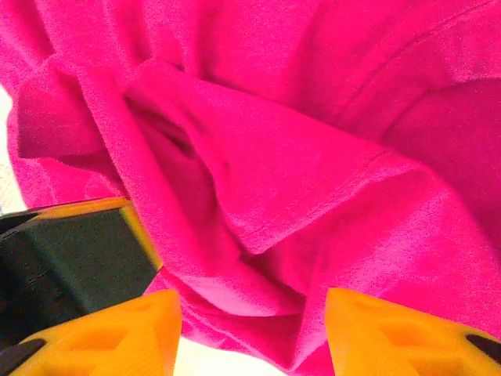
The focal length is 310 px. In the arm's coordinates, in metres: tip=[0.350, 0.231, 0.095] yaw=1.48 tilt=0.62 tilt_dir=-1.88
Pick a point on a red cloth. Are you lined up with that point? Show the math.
Red cloth: pixel (300, 148)
Going straight down, the gripper lands at: (328, 229)
Offset right in the image ≈ -0.011 m
Offset up in the image ≈ 0.038 m
Image right, in the arm's axes = (cos(yaw), sin(yaw)) = (cos(1.48), sin(1.48)) = (0.091, 0.996)
Image up, in the arm's axes = (-sin(yaw), cos(yaw)) = (-0.996, 0.091)
Move = offset right × image right + offset up × image up = -0.011 × (0.091, 0.996) + 0.038 × (-0.996, 0.091) = (-0.039, -0.007) m
New position = tip + move = (0.350, 0.231) + (-0.039, -0.007) = (0.311, 0.224) m
Distance to move = √((-0.039)² + (-0.007)²) = 0.040 m
Lined up (within 0.02 m)? 0.040 ≥ 0.02, so no
